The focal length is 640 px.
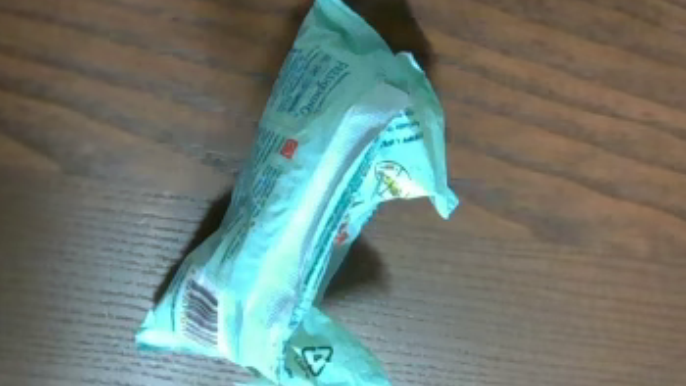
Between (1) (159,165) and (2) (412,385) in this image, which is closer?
(1) (159,165)

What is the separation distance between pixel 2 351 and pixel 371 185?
0.14 meters

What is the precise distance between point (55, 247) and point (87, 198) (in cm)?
2.0

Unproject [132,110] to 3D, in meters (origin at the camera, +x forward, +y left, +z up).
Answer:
(0.207, 0.067, 0.026)

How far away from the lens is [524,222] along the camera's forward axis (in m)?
0.22

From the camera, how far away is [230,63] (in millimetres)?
206

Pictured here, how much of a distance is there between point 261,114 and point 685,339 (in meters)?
0.18

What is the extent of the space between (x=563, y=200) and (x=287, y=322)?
0.11 metres

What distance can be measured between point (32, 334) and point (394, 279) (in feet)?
0.41

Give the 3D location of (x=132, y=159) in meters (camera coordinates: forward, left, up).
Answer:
(0.210, 0.068, 0.011)

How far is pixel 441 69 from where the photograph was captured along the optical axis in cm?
21.0

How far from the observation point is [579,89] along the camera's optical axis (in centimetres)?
21.4

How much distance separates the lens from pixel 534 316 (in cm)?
22.9

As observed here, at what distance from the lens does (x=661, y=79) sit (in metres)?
0.21

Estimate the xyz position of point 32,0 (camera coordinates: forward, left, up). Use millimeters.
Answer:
(199, 95, 59)

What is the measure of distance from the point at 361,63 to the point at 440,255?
0.08 meters

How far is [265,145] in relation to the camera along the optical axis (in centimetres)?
18.5

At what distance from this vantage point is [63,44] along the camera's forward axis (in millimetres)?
202

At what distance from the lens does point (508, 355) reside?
0.23 meters

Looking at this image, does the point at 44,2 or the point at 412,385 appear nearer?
the point at 44,2
